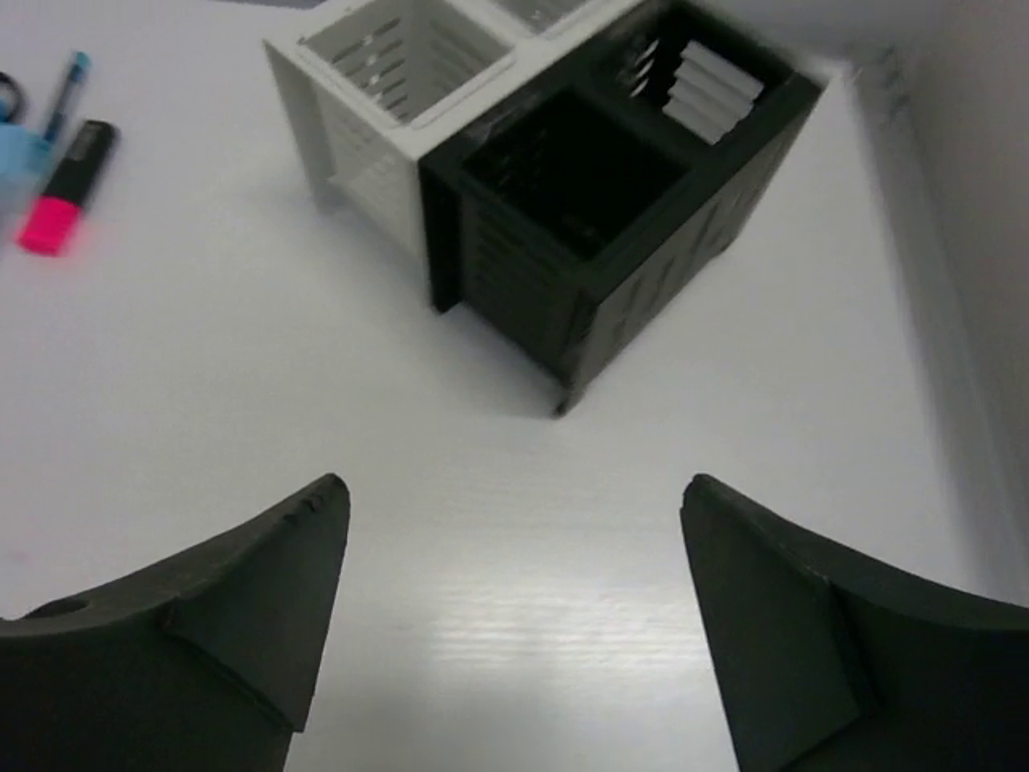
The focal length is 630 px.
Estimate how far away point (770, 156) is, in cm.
32.5
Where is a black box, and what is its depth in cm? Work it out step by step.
Location: (587, 197)
Endpoints: (472, 308), (741, 33)
Span in the image = √((741 − 472)² + (308 − 33)²) = 385 px
Actual span ≈ 20.6 cm
Depth = focal length × actual span / span in the image = 630 × 20.6 / 385 = 33.7 cm
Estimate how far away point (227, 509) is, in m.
0.337
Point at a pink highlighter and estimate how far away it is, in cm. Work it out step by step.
Location: (55, 216)
Endpoints: (51, 177), (89, 197)
Span in the image = √((89 − 51)² + (197 − 177)²) = 43 px
Actual span ≈ 2.6 cm
Depth = focal length × actual span / span in the image = 630 × 2.6 / 43 = 38.1 cm
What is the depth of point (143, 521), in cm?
33.1
